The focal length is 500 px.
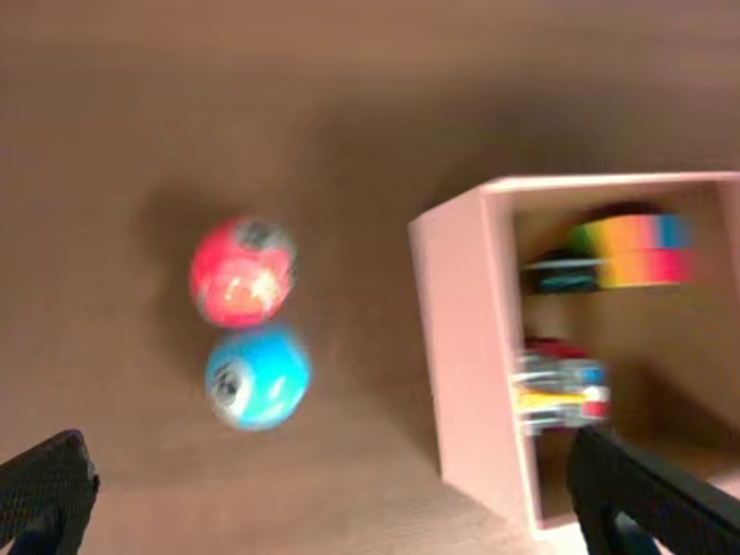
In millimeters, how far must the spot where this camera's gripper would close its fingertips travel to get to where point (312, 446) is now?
247

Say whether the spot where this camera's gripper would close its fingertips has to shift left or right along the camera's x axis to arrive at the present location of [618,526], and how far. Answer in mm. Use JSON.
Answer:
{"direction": "right", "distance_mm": 49}

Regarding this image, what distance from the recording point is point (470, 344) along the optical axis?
0.303m

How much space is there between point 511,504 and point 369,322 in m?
0.141

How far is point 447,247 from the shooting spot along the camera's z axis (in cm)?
32.3

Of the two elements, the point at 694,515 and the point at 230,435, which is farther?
the point at 230,435

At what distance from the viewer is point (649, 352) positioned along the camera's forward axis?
41.0 centimetres

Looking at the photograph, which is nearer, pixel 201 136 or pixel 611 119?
pixel 201 136

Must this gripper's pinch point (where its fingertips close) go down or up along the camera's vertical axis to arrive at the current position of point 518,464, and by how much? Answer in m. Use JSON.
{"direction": "down", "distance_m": 0.063}

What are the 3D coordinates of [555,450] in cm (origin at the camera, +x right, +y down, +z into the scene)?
(13.6, 12.8, 37.7)

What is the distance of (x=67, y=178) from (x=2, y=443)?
0.528 feet

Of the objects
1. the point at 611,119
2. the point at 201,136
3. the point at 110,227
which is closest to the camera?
the point at 110,227

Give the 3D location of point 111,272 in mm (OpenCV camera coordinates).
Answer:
(-160, -3, 299)

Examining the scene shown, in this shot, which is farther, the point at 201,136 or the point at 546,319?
the point at 546,319

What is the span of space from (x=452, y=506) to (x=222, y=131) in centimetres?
30.4

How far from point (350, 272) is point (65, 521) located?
27.3cm

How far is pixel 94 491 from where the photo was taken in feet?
0.308

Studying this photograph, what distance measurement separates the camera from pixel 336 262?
13.63 inches

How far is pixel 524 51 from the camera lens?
414mm

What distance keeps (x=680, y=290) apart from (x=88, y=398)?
41.1 cm

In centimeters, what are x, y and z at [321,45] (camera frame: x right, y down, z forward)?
(-3.6, -16.7, 35.9)

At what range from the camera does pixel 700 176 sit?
12.64 inches

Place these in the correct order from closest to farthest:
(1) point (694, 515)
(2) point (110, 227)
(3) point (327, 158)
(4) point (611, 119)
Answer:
(1) point (694, 515)
(2) point (110, 227)
(3) point (327, 158)
(4) point (611, 119)

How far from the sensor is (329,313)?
0.341 m

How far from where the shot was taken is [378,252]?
1.171ft

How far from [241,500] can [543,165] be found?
33.1 cm

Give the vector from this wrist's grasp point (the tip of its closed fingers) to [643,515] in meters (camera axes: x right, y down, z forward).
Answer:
(0.048, 0.002, -0.018)
